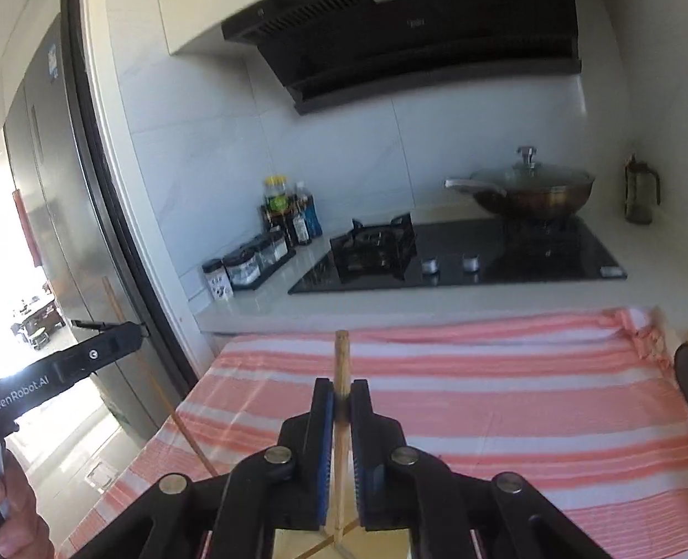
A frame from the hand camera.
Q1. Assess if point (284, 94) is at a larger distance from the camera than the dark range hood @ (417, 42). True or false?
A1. true

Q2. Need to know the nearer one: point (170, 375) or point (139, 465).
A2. point (139, 465)

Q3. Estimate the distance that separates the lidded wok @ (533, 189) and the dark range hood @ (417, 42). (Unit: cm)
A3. 51.0 cm

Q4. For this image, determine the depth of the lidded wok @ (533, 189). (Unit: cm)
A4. 58.0 cm

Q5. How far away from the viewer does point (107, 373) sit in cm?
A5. 123.3 cm

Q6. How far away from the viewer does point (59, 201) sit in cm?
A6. 80.1 cm

